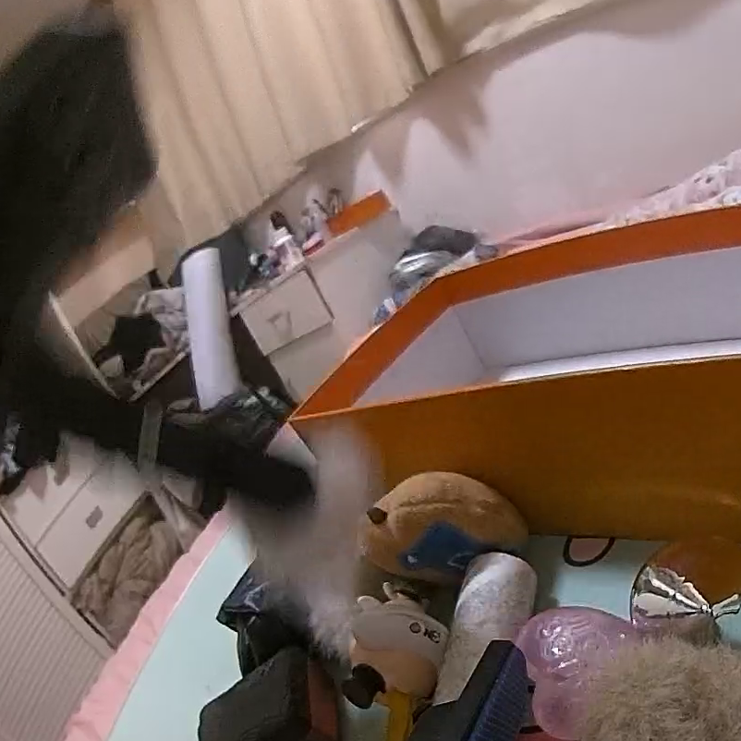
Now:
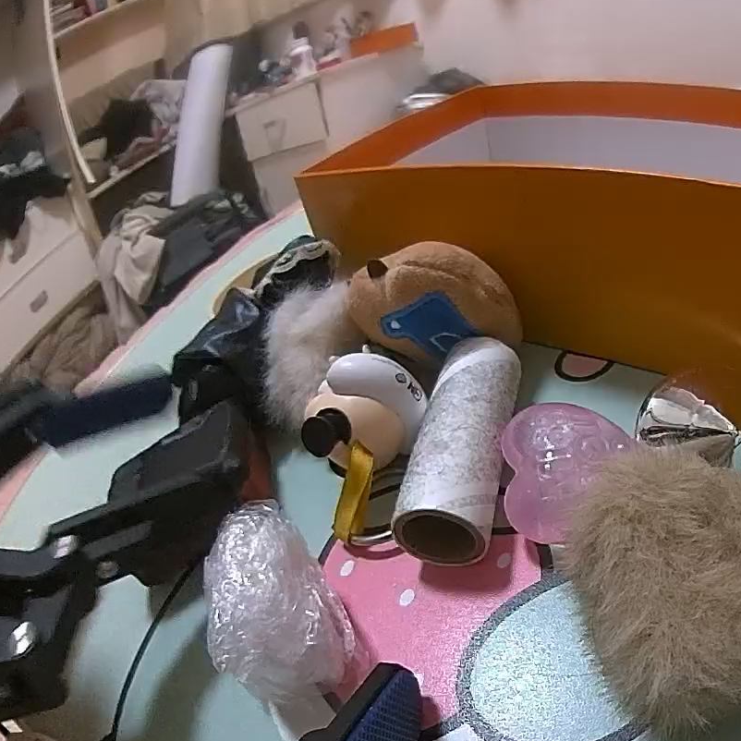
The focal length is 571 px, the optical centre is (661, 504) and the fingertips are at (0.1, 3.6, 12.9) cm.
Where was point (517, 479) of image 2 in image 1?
[538, 688]
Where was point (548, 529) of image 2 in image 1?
[570, 729]
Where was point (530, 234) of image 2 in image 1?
[504, 444]
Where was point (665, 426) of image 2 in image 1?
[651, 615]
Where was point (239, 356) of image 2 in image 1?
[279, 605]
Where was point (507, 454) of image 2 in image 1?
[525, 665]
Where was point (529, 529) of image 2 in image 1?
[556, 730]
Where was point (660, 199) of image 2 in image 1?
[608, 395]
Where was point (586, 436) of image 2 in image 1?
[585, 637]
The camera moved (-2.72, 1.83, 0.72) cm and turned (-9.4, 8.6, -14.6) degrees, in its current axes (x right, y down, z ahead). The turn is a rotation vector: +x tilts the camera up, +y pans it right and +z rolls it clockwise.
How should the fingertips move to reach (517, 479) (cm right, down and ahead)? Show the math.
Match in image 1: (538, 688)
Lens distortion: small
With the camera's turn undone = (538, 688) rotated by (9.4, -8.6, 14.6) degrees = (419, 548)
Shift in x = 419 − 517 = -98 px
Pixels from centre = 419 − 661 = -242 px
Depth = (focal length × move right − pixels from centre × move ahead) / shift = (571 × (-2.72) − (-242) × 0.72) / (-98) = (-1553.12 − (-174.24)) / (-98) = -1378.88 / (-98) = 14.1 cm
Right of the camera = (x − centre x) × depth / focal length = (517 − 661) × 14.1 / 571 = -3.6 cm
Down from the camera = (y − centre y) × depth / focal length = (479 − 504) × 14.1 / 571 = -0.6 cm
Offset = (right, down, depth) − fingertips = (-3.6, -0.6, 14.1) − (0.1, 3.6, 12.9) = (-3.7, -4.2, 1.2) cm
Between the fingers? no
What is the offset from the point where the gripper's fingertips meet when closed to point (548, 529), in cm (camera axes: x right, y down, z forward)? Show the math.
Match in image 1: (570, 729)
Lens distortion: too large to triangulate
Estimated depth ≈ 12.9 cm
Right of the camera = (x − centre x) × depth / focal length = (548 − 661) × 12.9 / 571 = -2.6 cm
Down from the camera = (y − centre y) × depth / focal length = (529 − 504) × 12.9 / 571 = 0.6 cm
Offset = (right, down, depth) − fingertips = (-2.6, 0.6, 12.9) − (0.1, 3.6, 12.9) = (-2.7, -3.0, 0.0) cm
Between the fingers? no
